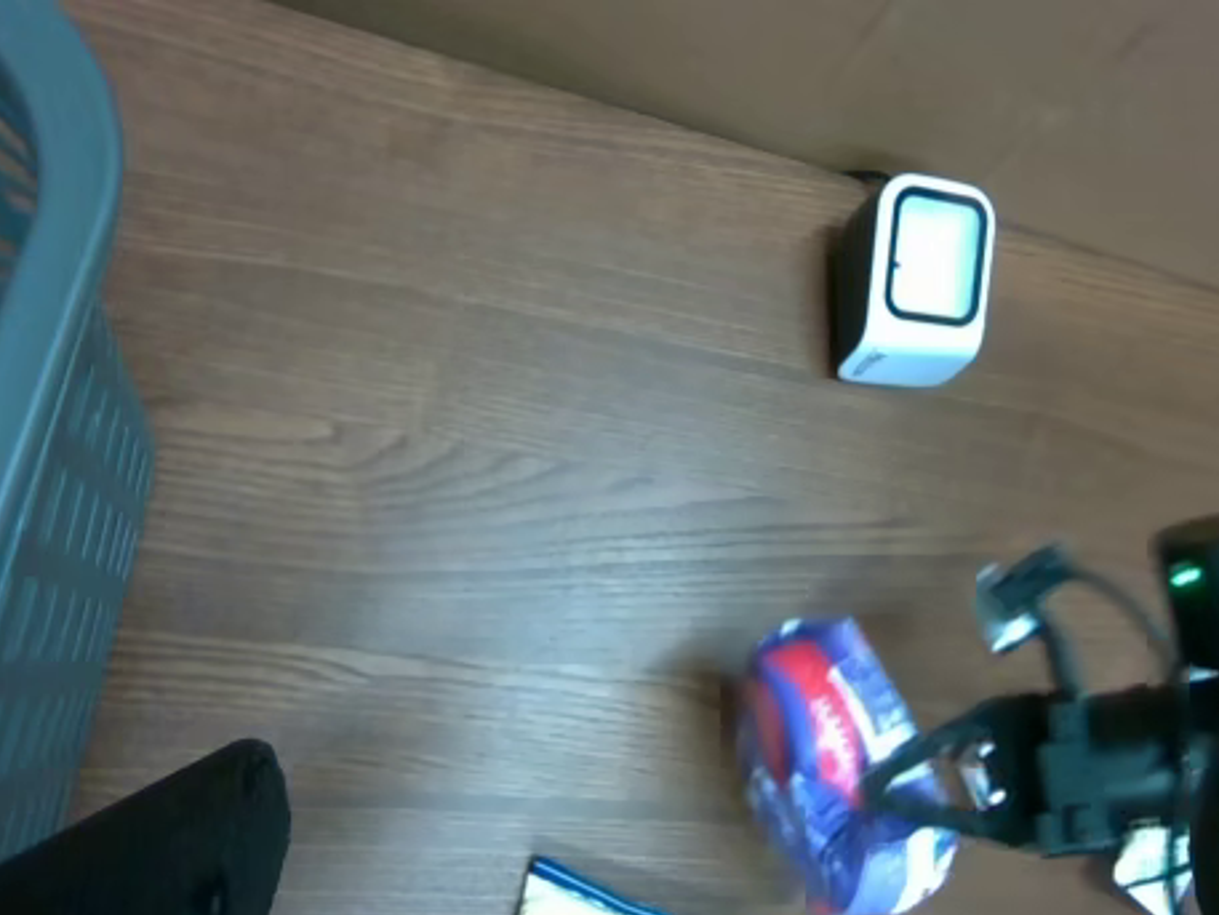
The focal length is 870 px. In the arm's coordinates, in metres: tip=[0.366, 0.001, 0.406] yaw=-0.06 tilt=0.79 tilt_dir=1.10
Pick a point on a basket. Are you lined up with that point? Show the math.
Basket: pixel (6, 414)
Spot straight below the gripper: (434, 717)
Offset right in the picture ≈ -0.123 m
Offset up in the picture ≈ 0.072 m
Picture right, in the arm's axes = (cos(yaw), sin(yaw)) = (cos(-0.06), sin(-0.06)) = (0.998, -0.060)
Picture up, in the arm's axes = (-sin(yaw), cos(yaw)) = (0.060, 0.998)
Move = offset right · picture right + offset up · picture up = -0.123 · (0.998, -0.060) + 0.072 · (0.060, 0.998) = (-0.118, 0.079) m
New position = tip + move = (0.366, 0.001) + (-0.118, 0.079) = (0.248, 0.080) m
Distance to move = √((-0.118)² + 0.079²) = 0.142 m
Lined up (within 0.02 m)? 0.142 ≥ 0.02, so no
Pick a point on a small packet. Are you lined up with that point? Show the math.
Small packet: pixel (830, 721)
Spot straight below the gripper: (434, 717)
Offset right in the picture ≈ 0.176 m
Offset up in the picture ≈ 0.002 m
Picture right, in the arm's axes = (cos(yaw), sin(yaw)) = (cos(-0.06), sin(-0.06)) = (0.998, -0.060)
Picture up, in the arm's axes = (-sin(yaw), cos(yaw)) = (0.060, 0.998)
Move = offset right · picture right + offset up · picture up = 0.176 · (0.998, -0.060) + 0.002 · (0.060, 0.998) = (0.176, -0.009) m
New position = tip + move = (0.366, 0.001) + (0.176, -0.009) = (0.542, -0.008) m
Distance to move = √(0.176² + (-0.009)²) = 0.176 m
Lined up (within 0.02 m)? 0.176 ≥ 0.02, so no
